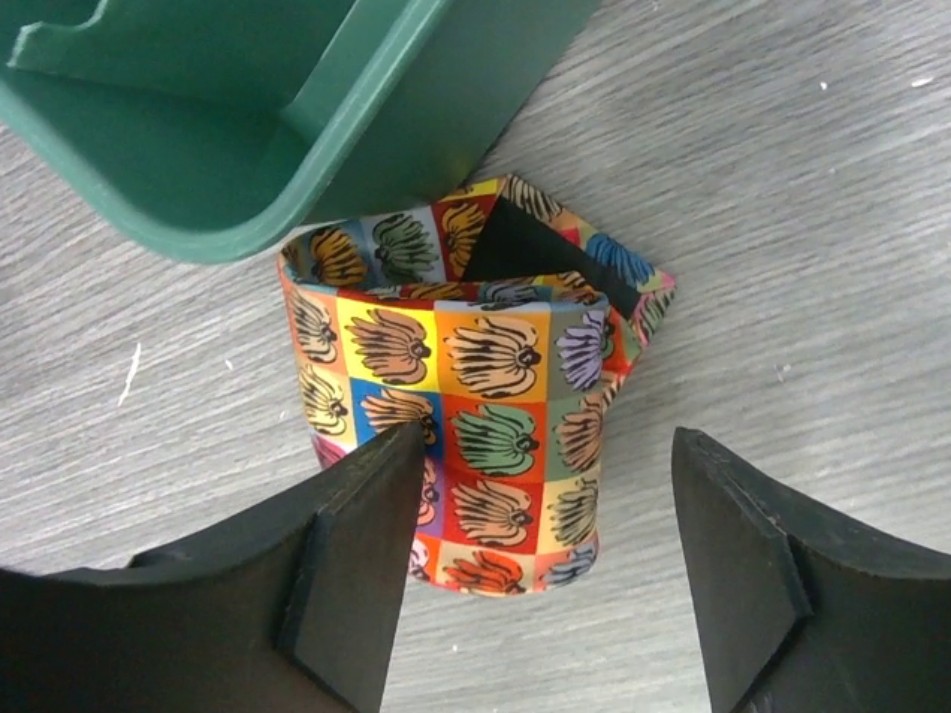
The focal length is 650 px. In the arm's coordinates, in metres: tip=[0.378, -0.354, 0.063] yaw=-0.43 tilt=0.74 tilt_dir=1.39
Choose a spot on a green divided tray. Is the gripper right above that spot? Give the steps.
Green divided tray: pixel (237, 120)
Where the gripper would land: (542, 439)
Error right in the picture ≈ -0.082 m
Error up in the picture ≈ 0.076 m
Picture right, in the arm's axes = (cos(yaw), sin(yaw)) = (cos(-0.43), sin(-0.43)) = (0.909, -0.417)
Picture up, in the arm's axes = (-sin(yaw), cos(yaw)) = (0.417, 0.909)
Move = error right × picture right + error up × picture up = -0.082 × (0.909, -0.417) + 0.076 × (0.417, 0.909) = (-0.043, 0.103) m
Target = tip + move = (0.378, -0.354) + (-0.043, 0.103) = (0.335, -0.251) m
Distance to move = √((-0.043)² + 0.103²) = 0.112 m
Lined up (within 0.02 m)? 0.112 ≥ 0.02, so no
